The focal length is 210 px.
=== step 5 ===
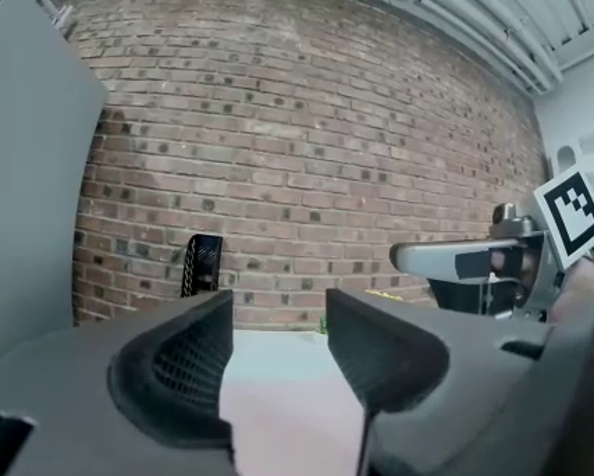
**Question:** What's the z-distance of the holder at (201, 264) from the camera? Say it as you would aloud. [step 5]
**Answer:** Sixty-four centimetres.

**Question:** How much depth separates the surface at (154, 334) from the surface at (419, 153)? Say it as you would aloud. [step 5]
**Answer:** Seventy-nine centimetres.

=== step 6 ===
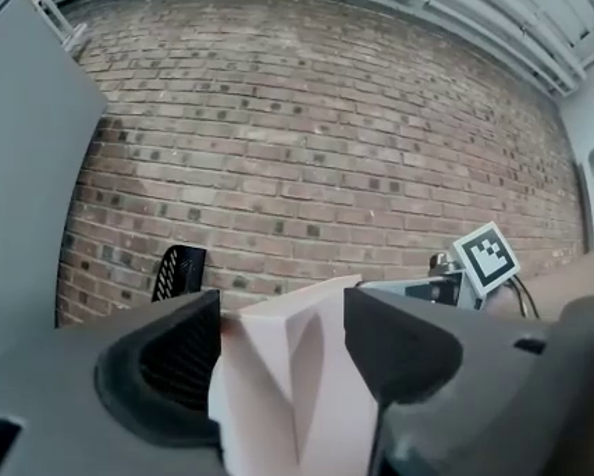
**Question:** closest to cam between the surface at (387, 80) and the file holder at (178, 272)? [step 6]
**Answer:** The file holder at (178, 272).

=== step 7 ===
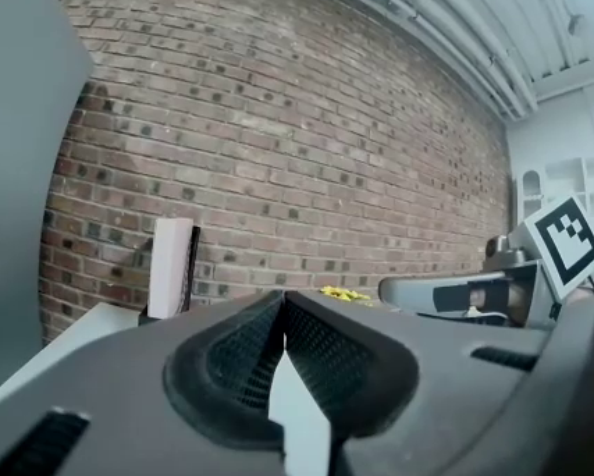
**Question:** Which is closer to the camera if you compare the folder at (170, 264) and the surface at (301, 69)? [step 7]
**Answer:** The folder at (170, 264).

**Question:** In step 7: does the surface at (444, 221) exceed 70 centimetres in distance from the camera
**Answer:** Yes.

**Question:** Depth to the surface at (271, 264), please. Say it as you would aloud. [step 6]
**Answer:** Sixty-two centimetres.

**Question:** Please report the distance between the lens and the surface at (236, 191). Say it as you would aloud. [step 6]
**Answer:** Sixty-one centimetres.

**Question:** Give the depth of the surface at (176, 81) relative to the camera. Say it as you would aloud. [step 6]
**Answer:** Fifty-seven centimetres.

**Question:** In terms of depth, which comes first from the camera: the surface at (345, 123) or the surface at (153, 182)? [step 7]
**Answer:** The surface at (153, 182).

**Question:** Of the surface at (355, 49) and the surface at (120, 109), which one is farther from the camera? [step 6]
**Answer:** The surface at (355, 49).

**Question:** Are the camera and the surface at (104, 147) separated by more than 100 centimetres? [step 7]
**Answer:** No.

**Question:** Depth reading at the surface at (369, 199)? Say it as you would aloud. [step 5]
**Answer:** Seventy-eight centimetres.

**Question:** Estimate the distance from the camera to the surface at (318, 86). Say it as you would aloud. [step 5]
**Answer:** Sixty-nine centimetres.

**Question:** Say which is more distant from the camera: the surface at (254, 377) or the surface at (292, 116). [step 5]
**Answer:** The surface at (292, 116).

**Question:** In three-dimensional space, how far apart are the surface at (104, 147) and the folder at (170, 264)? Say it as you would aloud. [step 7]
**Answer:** Forty-eight centimetres.

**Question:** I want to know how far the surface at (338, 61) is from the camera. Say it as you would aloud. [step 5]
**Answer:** Seventy centimetres.

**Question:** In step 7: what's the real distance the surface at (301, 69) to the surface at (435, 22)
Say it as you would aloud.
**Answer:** One hundred twenty-three centimetres.

